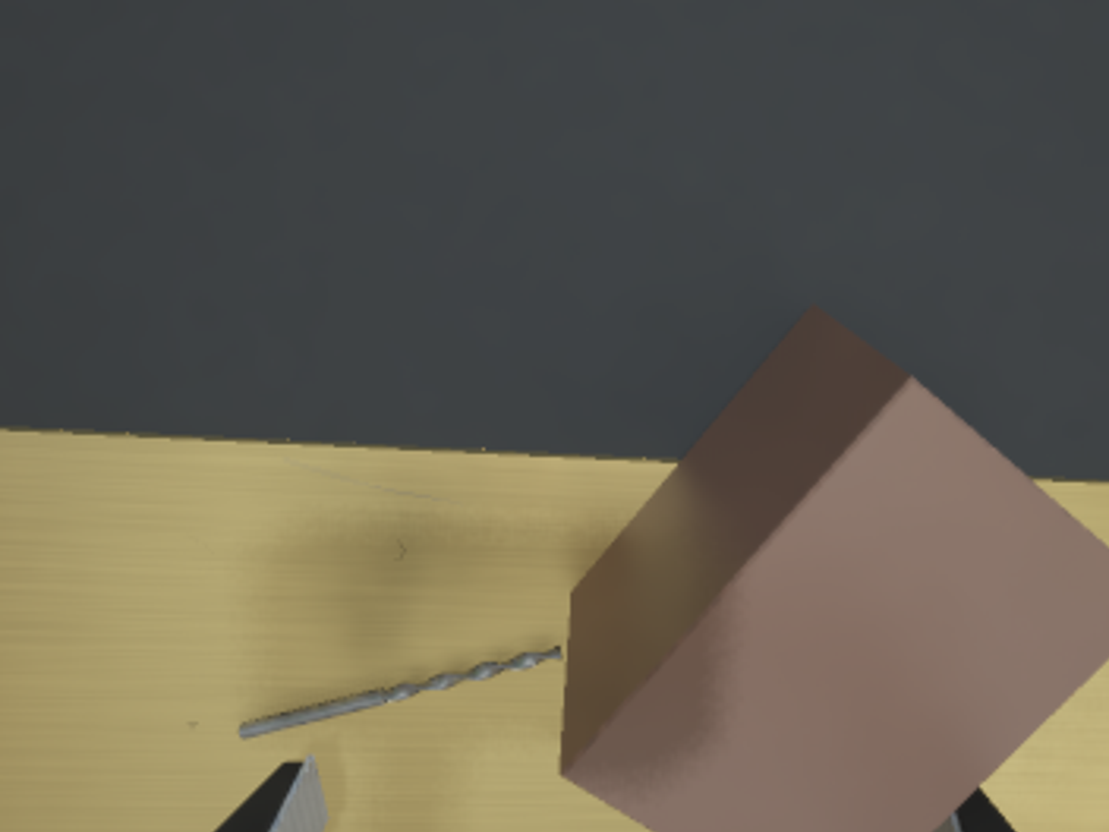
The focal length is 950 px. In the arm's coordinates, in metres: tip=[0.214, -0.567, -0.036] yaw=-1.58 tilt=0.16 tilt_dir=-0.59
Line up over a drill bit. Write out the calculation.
Drill bit: pixel (385, 694)
Going straight down, the gripper lands at: (620, 689)
Offset right in the image: about -0.042 m
Offset up in the image: about 0.003 m
Image right, in the arm's axes = (cos(yaw), sin(yaw)) = (cos(-1.58), sin(-1.58)) = (-0.009, -1.000)
Image up, in the arm's axes = (-sin(yaw), cos(yaw)) = (1.000, -0.009)
Move = offset right * image right + offset up * image up = -0.042 * (-0.009, -1.000) + 0.003 * (1.000, -0.009) = (0.003, 0.042) m
New position = tip + move = (0.214, -0.567) + (0.003, 0.042) = (0.217, -0.525) m
Distance to move = sqrt(0.003^2 + 0.042^2) = 0.042 m
Lined up before moving (within 0.02 m)? 0.042 >= 0.02, so no
